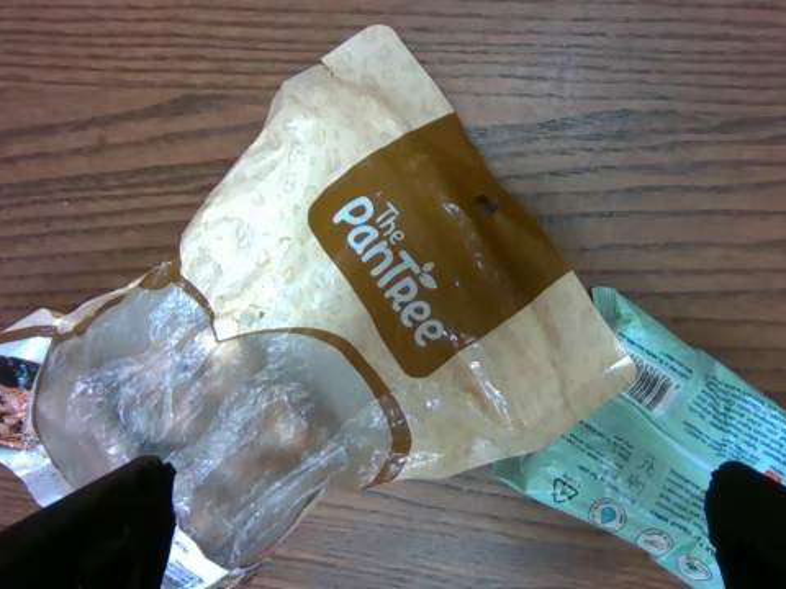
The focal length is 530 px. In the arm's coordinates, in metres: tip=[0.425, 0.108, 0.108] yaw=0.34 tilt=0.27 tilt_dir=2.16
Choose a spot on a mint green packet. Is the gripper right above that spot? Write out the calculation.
Mint green packet: pixel (619, 473)
Going straight down, the gripper lands at: (470, 362)
Gap right in the picture ~ 0.052 m
Gap up in the picture ~ -0.043 m
Picture right, in the arm's axes = (cos(yaw), sin(yaw)) = (cos(0.34), sin(0.34)) = (0.943, 0.333)
Picture up, in the arm's axes = (-sin(yaw), cos(yaw)) = (-0.333, 0.943)
Move = gap right * picture right + gap up * picture up = 0.052 * (0.943, 0.333) + (-0.043) * (-0.333, 0.943) = (0.063, -0.023) m
Goal = tip + move = (0.425, 0.108) + (0.063, -0.023) = (0.488, 0.085) m
Distance to move = sqrt(0.063**2 + (-0.023)**2) = 0.067 m
Lined up (within 0.02 m)? 0.067 >= 0.02, so no
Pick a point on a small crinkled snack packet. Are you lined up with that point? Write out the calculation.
Small crinkled snack packet: pixel (362, 344)
Going straight down, the gripper lands at: (470, 362)
Gap right in the picture ~ -0.034 m
Gap up in the picture ~ 0.005 m
Picture right, in the arm's axes = (cos(yaw), sin(yaw)) = (cos(0.34), sin(0.34)) = (0.943, 0.333)
Picture up, in the arm's axes = (-sin(yaw), cos(yaw)) = (-0.333, 0.943)
Move = gap right * picture right + gap up * picture up = -0.034 * (0.943, 0.333) + 0.005 * (-0.333, 0.943) = (-0.034, -0.007) m
Goal = tip + move = (0.425, 0.108) + (-0.034, -0.007) = (0.391, 0.101) m
Distance to move = sqrt((-0.034)**2 + (-0.007)**2) = 0.035 m
Lined up (within 0.02 m)? 0.035 >= 0.02, so no
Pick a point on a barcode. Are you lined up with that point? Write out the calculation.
Barcode: pixel (652, 385)
Going straight down, the gripper lands at: (470, 362)
Gap right in the picture ~ 0.062 m
Gap up in the picture ~ -0.011 m
Picture right, in the arm's axes = (cos(yaw), sin(yaw)) = (cos(0.34), sin(0.34)) = (0.943, 0.333)
Picture up, in the arm's axes = (-sin(yaw), cos(yaw)) = (-0.333, 0.943)
Move = gap right * picture right + gap up * picture up = 0.062 * (0.943, 0.333) + (-0.011) * (-0.333, 0.943) = (0.062, 0.010) m
Goal = tip + move = (0.425, 0.108) + (0.062, 0.010) = (0.487, 0.118) m
Distance to move = sqrt(0.062**2 + 0.010**2) = 0.063 m
Lined up (within 0.02 m)? 0.063 >= 0.02, so no
